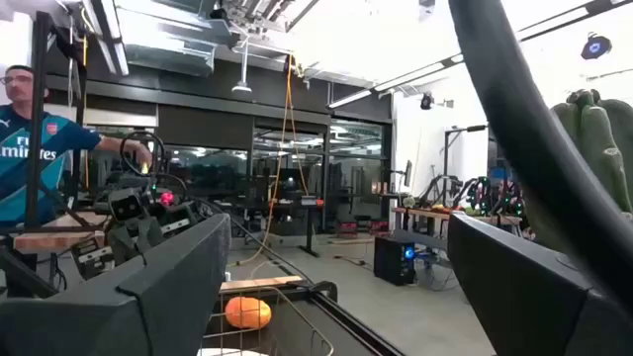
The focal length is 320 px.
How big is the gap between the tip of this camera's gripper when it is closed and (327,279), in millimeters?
3660

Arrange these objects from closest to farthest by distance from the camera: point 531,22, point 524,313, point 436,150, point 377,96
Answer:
point 524,313, point 531,22, point 436,150, point 377,96

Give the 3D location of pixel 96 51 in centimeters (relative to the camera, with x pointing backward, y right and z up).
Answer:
(-406.0, -278.0, 157.1)

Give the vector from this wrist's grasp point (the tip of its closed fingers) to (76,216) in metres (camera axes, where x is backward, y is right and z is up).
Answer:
(-1.520, -1.227, -0.190)

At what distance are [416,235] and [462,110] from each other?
86.98 inches

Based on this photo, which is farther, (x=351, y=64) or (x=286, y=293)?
(x=351, y=64)

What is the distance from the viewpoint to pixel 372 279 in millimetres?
3682

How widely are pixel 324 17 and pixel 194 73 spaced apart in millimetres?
1875

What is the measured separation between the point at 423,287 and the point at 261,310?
3.231 metres

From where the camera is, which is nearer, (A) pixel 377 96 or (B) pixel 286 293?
(B) pixel 286 293

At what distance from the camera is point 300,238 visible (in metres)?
5.171

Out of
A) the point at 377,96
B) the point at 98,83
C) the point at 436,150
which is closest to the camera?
the point at 98,83

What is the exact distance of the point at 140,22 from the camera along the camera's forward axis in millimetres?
3376

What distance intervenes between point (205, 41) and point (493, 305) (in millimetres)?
4201

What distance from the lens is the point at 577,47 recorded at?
141.89 inches

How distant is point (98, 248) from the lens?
0.534m

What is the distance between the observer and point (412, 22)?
12.239 feet

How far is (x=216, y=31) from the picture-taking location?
3.526 metres

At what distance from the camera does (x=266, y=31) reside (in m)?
3.768

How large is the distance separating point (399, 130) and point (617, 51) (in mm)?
2965

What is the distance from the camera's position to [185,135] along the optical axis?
4.426m

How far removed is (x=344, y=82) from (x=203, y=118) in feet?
7.891

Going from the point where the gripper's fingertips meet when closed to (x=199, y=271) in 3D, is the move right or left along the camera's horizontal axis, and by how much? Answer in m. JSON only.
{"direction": "left", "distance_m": 0.040}

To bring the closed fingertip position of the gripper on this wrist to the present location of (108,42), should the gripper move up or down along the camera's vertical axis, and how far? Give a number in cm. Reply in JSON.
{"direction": "up", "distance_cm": 136.8}

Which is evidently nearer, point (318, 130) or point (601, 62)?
point (601, 62)

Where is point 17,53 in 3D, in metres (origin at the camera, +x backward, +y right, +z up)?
(-2.910, -2.712, 1.106)

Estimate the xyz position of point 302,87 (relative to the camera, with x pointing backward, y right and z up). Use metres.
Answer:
(-5.255, -0.204, 1.430)
